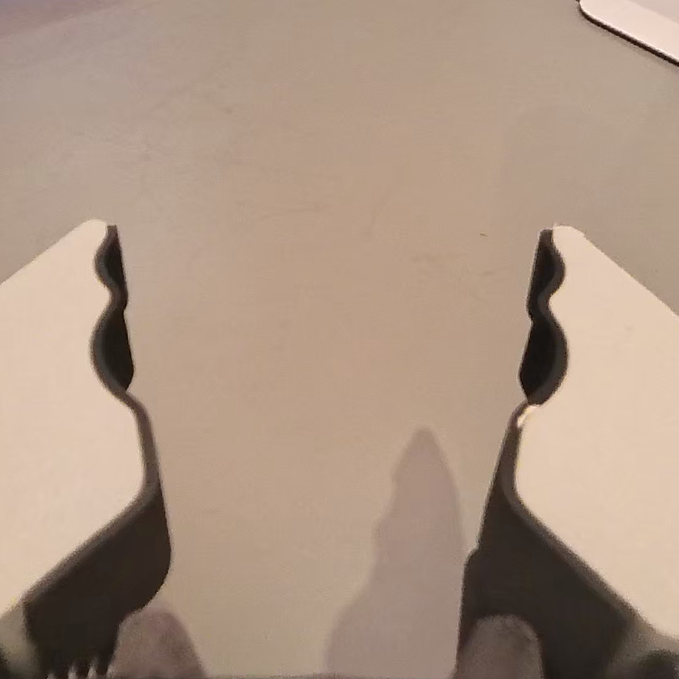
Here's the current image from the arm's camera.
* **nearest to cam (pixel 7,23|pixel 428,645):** Pixel 428,645
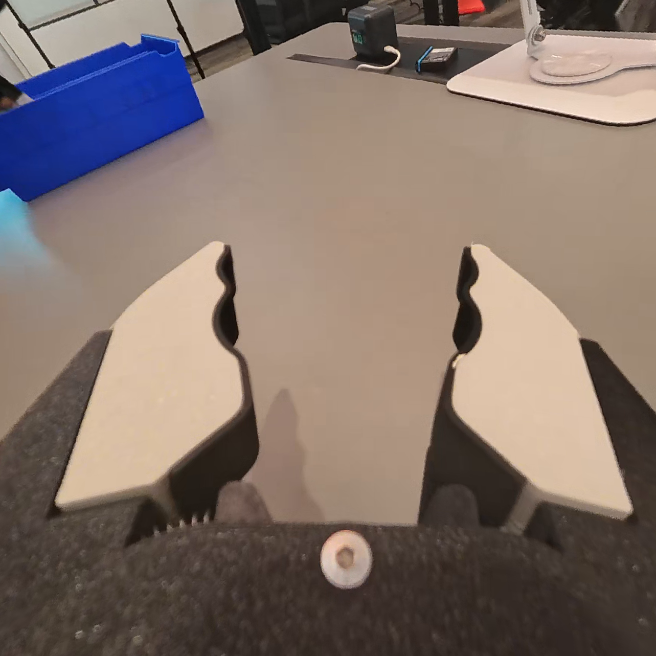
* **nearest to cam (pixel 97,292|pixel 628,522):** Pixel 628,522
